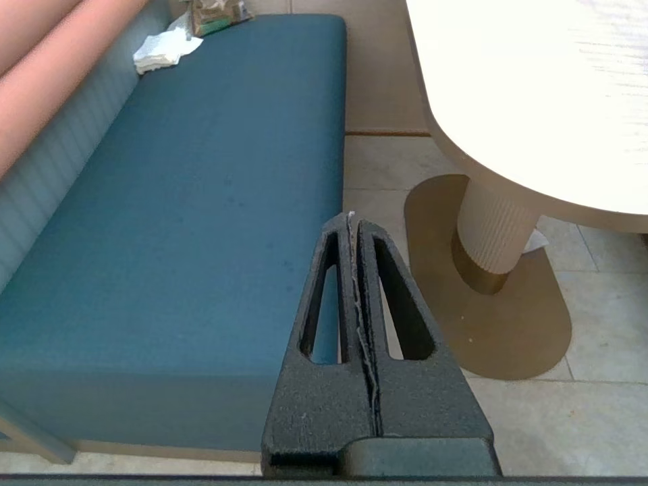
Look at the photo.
[request] When you look at this picture and think about how far things are from the camera, which would you say is nearer, the spot at pixel (468, 165) or the table pedestal at pixel (493, 235)?
[reply] That's the spot at pixel (468, 165).
[request] When you look at this picture and think about how far things are from the camera, which would you say is nearer, the spot at pixel (593, 300) or the spot at pixel (9, 462)?
[reply] That's the spot at pixel (9, 462).
[request] When you look at this picture and think about how far things are from the camera, which would you say is nearer, the spot at pixel (158, 196) or the spot at pixel (101, 104)?
[reply] That's the spot at pixel (158, 196).
[request] When you look at this picture and think about how far things are from the camera, which would you say is nearer, the spot at pixel (629, 312) or the spot at pixel (630, 424)?
[reply] That's the spot at pixel (630, 424).
